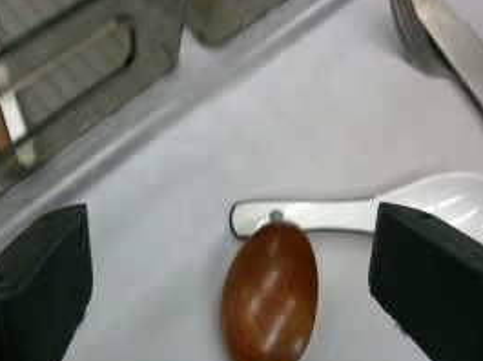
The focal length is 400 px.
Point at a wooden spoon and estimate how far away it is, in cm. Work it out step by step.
Location: (272, 285)
Edges: (223, 319), (314, 319)
Size in pixels = 314 - 223 = 91 px
Actual size ≈ 3.9 cm
Distance = focal length * actual size / size in pixels = 400 * 3.9 / 91 = 17.1 cm
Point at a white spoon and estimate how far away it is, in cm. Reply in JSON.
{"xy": [465, 197], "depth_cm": 20.1}
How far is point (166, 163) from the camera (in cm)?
19.1
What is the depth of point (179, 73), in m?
0.205
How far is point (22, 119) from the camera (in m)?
0.180
